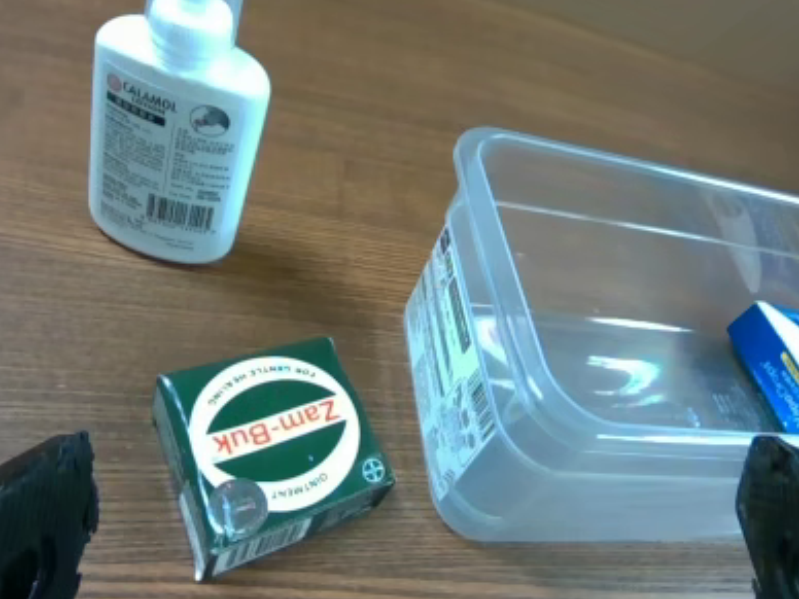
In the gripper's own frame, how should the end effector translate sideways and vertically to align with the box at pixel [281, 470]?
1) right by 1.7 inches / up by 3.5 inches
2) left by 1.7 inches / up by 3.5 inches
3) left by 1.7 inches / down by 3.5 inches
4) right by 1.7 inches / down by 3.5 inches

3

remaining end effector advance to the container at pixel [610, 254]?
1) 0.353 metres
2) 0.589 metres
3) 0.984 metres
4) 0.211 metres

4

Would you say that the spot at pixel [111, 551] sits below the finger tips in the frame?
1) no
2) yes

2

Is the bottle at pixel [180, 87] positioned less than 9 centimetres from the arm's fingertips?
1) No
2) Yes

1

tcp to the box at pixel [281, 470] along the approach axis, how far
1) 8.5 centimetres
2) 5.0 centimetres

1

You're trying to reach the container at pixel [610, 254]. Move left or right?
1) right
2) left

1

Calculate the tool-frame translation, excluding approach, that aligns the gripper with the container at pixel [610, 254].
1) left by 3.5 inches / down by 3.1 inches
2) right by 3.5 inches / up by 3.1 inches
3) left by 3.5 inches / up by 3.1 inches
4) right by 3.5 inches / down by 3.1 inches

4

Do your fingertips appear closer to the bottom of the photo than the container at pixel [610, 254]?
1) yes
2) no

1

